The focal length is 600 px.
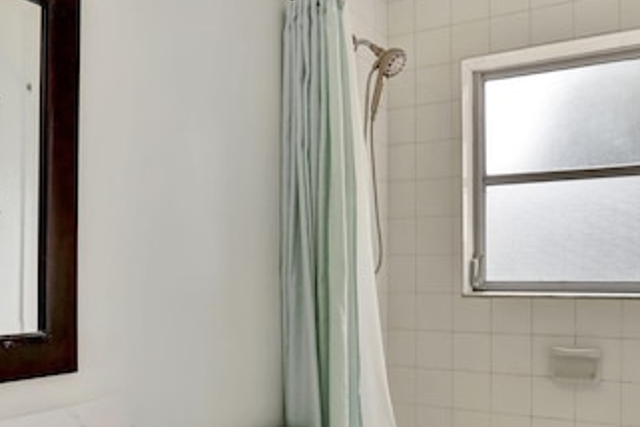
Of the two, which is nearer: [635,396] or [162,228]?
[162,228]

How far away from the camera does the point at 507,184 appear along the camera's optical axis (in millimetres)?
2568

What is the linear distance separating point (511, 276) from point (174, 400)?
1561mm

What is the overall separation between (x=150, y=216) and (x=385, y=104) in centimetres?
151

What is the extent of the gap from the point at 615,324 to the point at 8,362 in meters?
2.01

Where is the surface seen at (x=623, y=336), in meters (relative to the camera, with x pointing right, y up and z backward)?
(1.13, -0.46, -2.19)

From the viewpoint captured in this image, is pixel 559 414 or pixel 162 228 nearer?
pixel 162 228

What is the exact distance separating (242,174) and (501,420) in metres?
1.46

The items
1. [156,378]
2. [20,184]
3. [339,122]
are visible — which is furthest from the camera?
[339,122]

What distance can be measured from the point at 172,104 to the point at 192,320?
1.85ft

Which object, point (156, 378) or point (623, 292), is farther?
point (623, 292)

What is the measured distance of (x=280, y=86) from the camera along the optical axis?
6.69 feet

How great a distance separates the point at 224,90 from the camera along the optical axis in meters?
1.79

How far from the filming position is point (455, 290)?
8.29ft

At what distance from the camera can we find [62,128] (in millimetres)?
1305

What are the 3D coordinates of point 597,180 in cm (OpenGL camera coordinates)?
(110, 12, -240)

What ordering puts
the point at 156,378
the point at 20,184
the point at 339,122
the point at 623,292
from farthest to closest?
the point at 623,292 > the point at 339,122 > the point at 156,378 > the point at 20,184

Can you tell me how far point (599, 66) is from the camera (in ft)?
7.97

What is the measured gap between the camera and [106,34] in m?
1.43

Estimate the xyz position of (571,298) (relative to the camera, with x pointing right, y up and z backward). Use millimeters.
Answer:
(965, -330, -2284)

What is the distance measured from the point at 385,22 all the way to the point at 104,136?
5.63ft

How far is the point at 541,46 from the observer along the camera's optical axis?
96.6 inches

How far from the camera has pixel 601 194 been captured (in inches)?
94.3
